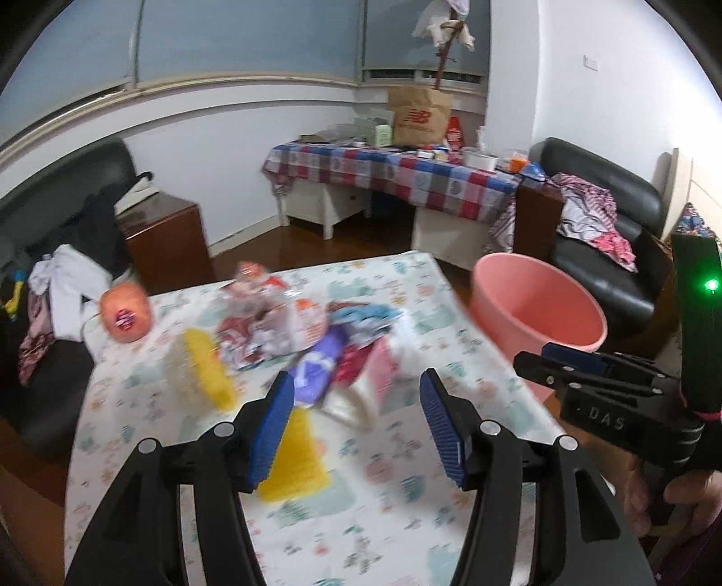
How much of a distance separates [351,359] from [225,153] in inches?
55.76

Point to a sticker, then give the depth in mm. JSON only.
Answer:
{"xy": [127, 313], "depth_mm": 254}

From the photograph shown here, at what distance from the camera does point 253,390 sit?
0.253 metres

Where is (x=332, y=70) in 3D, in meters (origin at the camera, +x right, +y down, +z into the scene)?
(-0.176, -1.589, 1.373)

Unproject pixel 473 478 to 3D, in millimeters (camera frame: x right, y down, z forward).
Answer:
(32, 47, 61)

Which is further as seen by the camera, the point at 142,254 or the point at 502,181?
the point at 502,181

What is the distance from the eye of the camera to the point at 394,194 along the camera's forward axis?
1.160 meters

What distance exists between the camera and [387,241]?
1570 mm

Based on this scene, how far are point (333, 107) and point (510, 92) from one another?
1.180m

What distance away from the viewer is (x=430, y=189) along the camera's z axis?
105.0 cm

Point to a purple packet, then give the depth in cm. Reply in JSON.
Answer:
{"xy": [312, 374], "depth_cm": 24.7}

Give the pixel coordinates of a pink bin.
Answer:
(492, 289)

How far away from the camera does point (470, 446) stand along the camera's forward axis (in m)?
0.069

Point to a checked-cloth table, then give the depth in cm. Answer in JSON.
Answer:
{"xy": [397, 171], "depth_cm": 108.0}

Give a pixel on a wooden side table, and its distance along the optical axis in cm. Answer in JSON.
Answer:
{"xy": [163, 235], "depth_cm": 45.9}

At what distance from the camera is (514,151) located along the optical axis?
110.1 cm

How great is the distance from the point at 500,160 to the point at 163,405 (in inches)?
61.83

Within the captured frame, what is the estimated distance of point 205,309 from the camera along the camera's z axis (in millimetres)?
334

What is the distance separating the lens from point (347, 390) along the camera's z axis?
0.737ft

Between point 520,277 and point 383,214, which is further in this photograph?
point 383,214

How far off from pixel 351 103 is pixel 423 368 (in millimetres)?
2129
